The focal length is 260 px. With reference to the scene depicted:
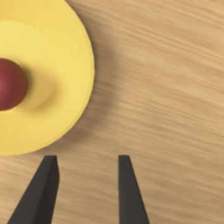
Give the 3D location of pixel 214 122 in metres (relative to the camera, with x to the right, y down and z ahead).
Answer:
(0.101, 0.010, 0.257)

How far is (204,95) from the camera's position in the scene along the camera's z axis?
0.25m

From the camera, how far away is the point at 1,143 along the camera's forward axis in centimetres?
22.2

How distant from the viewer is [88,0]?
0.742ft

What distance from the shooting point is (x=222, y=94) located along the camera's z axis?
0.25 m

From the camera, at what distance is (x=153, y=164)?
0.26 meters

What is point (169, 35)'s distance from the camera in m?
0.24

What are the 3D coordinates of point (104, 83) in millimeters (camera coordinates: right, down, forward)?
(-7, -27, 240)

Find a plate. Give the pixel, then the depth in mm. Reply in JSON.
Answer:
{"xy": [12, 33], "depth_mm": 221}

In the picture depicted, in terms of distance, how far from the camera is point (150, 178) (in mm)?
261

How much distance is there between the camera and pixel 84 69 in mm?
216
